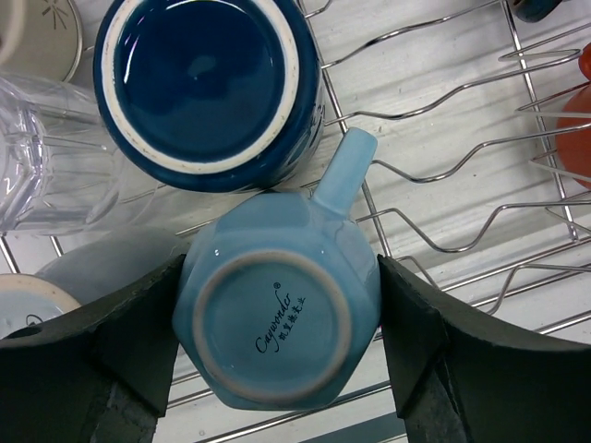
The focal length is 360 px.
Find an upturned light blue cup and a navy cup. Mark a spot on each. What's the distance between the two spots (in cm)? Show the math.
Upturned light blue cup: pixel (278, 318), depth ≈ 10.9 cm
Navy cup: pixel (208, 83), depth ≈ 12.5 cm
Gap across the image ≈ 8.2 cm
Depth gap = 12.5 - 10.9 = 1.6 cm
Straight-line distance = √(gap across the image² + depth gap²) = √(8.2² + 1.6²) = 8.4 cm
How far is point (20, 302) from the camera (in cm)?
12.6
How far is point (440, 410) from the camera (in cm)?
8.6
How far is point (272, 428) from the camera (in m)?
0.256
